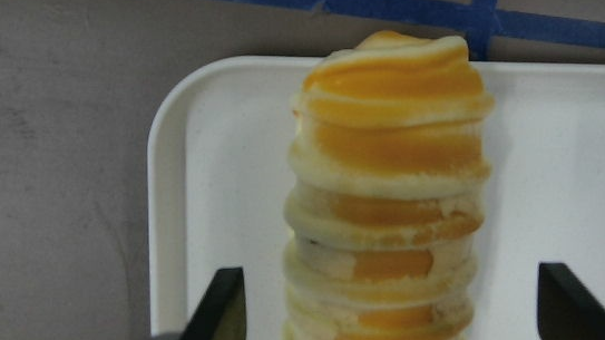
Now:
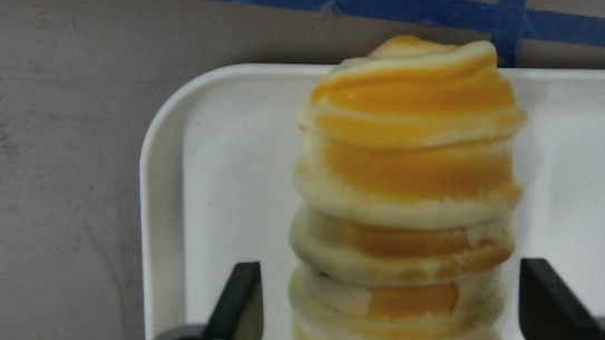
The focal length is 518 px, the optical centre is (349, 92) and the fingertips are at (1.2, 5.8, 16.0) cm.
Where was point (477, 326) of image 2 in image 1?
[450, 289]
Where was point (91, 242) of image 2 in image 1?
[101, 220]
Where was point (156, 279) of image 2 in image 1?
[161, 253]
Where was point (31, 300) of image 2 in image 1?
[44, 274]
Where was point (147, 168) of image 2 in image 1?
[154, 153]
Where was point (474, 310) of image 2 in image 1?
[447, 275]
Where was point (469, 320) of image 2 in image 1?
[443, 283]
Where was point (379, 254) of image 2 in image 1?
[363, 222]
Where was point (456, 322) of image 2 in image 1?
[431, 285]
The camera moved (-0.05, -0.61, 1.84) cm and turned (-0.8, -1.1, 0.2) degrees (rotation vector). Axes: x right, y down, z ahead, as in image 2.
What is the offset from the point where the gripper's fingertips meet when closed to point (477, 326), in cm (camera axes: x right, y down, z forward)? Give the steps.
Match in image 1: (450, 289)
Lens distortion: small
Without the rotation = (450, 289) rotated by (0.8, 1.1, -0.2) degrees = (460, 281)
Disparity in y = 281 − 326 = -45 px
Pixels from centre = 281 − 92 = 189 px
Depth = (focal length × move down − pixels from centre × move ahead) ÷ disparity = (518 × (-0.61) − 189 × 1.84) ÷ (-45) = (-315.98 − 347.76) ÷ (-45) = -663.74 ÷ (-45) = 14.7 cm
Right of the camera = (x − centre x) × depth ÷ focal length = (477 − 349) × 14.7 ÷ 518 = 3.6 cm
Down from the camera = (y − centre y) × depth ÷ focal length = (326 − 92) × 14.7 ÷ 518 = 6.6 cm
From the fingertips = (right, down, depth) − fingertips = (3.6, 6.6, 14.7) − (1.2, 5.8, 16.0) = (2.4, 0.8, -1.3) cm
Would closing now pinch that exact spot? maybe
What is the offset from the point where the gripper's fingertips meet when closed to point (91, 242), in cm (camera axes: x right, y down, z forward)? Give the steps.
Match in image 1: (101, 220)
Lens distortion: small
Without the rotation = (101, 220) rotated by (0.8, 1.1, -0.2) degrees = (114, 212)
Disparity in y = 212 − 242 = -30 px
Pixels from centre = 212 − 92 = 120 px
Depth = (focal length × move down − pixels from centre × move ahead) ÷ disparity = (518 × (-0.61) − 120 × 1.84) ÷ (-30) = (-315.98 − 220.8) ÷ (-30) = -536.78 ÷ (-30) = 17.9 cm
Right of the camera = (x − centre x) × depth ÷ focal length = (91 − 349) × 17.9 ÷ 518 = -8.9 cm
Down from the camera = (y − centre y) × depth ÷ focal length = (242 − 92) × 17.9 ÷ 518 = 5.2 cm
From the fingertips = (right, down, depth) − fingertips = (-8.9, 5.2, 17.9) − (1.2, 5.8, 16.0) = (-10.1, -0.6, 1.9) cm
Would closing now pinch that exact spot? no
